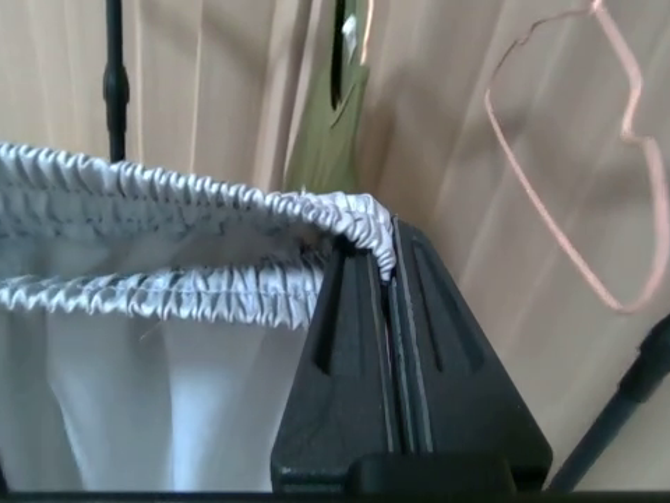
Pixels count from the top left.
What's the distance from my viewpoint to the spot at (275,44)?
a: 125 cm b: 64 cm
b: 64 cm
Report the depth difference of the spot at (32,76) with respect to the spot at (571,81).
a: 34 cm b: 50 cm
a: 34 cm
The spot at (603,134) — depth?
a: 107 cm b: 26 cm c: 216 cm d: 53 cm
d: 53 cm
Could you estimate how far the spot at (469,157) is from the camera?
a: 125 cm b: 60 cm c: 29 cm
b: 60 cm
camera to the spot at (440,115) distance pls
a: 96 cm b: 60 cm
b: 60 cm
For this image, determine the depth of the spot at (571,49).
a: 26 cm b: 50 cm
b: 50 cm
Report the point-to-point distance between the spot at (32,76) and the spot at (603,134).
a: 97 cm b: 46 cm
a: 97 cm
